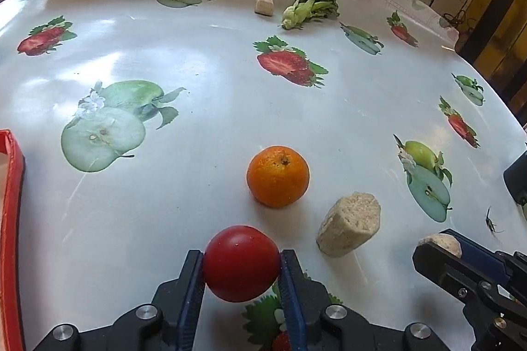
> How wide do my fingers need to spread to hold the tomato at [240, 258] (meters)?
0.03m
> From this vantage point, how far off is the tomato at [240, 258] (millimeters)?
108mm
